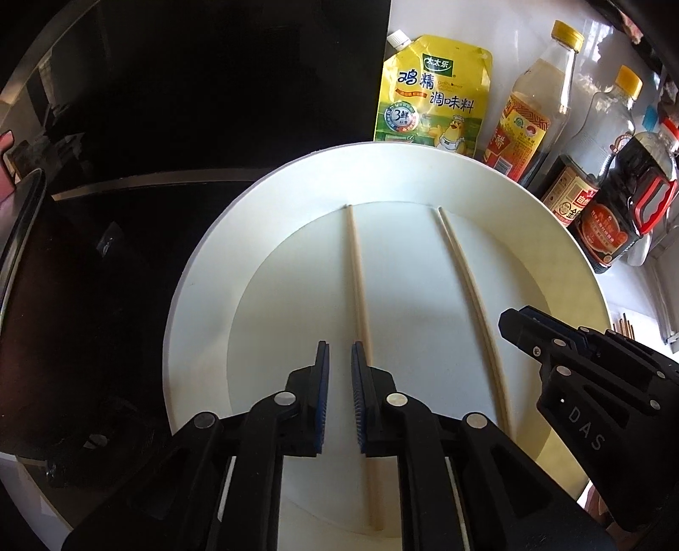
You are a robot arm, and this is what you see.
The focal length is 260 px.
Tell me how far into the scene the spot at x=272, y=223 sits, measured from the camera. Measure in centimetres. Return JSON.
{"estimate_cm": 17.3}
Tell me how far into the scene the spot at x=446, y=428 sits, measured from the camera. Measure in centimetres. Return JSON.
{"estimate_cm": 6.8}
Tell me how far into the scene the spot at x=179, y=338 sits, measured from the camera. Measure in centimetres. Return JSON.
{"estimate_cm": 10.3}
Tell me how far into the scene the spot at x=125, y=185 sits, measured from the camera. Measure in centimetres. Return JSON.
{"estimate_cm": 27.1}
